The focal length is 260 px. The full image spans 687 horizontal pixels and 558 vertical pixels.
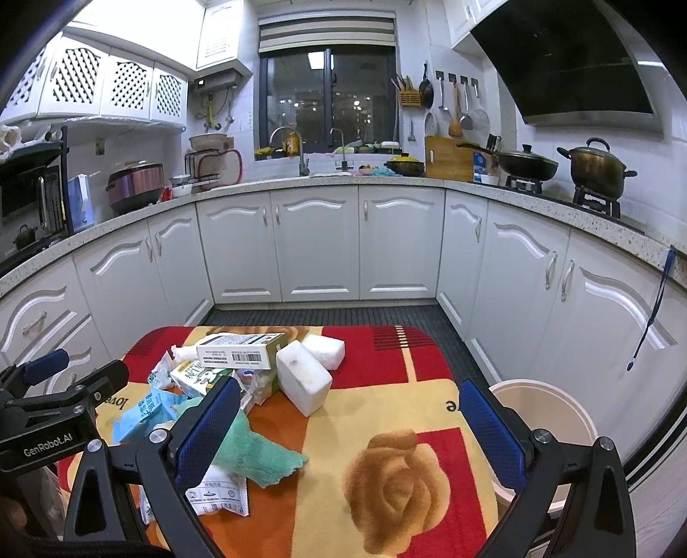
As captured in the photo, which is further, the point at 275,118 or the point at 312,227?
the point at 275,118

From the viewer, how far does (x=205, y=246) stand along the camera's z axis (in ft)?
4.50

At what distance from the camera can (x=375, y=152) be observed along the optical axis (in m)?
1.67

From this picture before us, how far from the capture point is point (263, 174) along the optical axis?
5.482ft

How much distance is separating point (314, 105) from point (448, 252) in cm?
146.4

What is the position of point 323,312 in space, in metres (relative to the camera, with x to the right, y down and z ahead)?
(-0.125, 0.045, 1.538)

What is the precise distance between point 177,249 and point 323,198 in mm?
791

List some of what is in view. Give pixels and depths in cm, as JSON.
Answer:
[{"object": "milk carton", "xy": [198, 380], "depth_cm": 27.0}, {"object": "beige bin", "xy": [545, 412], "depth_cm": 37.8}, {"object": "green cloth", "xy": [253, 451], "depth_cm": 21.2}, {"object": "dark floor mat", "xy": [322, 318], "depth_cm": 148.5}, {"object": "flowered cloth", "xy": [387, 356], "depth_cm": 39.2}, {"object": "green-and-white box", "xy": [241, 350], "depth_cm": 26.8}]

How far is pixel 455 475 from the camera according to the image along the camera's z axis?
0.21 m

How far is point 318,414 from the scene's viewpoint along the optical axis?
298 millimetres

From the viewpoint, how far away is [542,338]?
1.944ft

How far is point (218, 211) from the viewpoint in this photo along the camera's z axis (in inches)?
50.30

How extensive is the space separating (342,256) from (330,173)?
62.9cm

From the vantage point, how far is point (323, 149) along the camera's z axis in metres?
1.72

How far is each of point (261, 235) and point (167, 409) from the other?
1.25 meters

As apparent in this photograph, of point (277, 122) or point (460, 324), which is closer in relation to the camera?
point (460, 324)

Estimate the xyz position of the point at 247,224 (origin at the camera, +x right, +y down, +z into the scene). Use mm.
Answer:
(-528, -436, 1323)

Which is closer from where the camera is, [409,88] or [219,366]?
[219,366]
